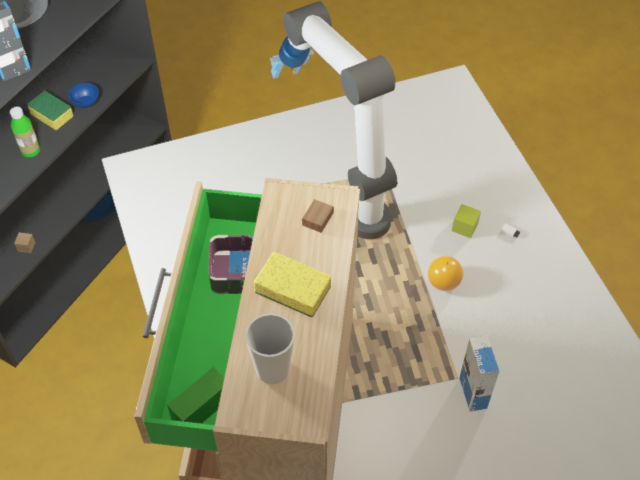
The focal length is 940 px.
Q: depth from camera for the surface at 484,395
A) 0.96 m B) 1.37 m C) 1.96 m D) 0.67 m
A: C) 1.96 m
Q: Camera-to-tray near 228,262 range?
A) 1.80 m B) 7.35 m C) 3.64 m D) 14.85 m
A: A) 1.80 m
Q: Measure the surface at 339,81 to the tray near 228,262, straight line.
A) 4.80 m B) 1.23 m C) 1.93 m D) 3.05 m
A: C) 1.93 m
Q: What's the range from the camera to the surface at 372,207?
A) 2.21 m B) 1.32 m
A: A) 2.21 m
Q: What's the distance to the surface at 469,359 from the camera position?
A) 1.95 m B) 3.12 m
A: A) 1.95 m
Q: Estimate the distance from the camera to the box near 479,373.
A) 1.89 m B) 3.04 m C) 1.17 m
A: A) 1.89 m
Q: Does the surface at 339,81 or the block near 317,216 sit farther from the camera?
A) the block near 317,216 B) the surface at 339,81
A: B) the surface at 339,81
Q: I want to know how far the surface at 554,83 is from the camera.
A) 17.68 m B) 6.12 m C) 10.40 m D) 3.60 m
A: D) 3.60 m
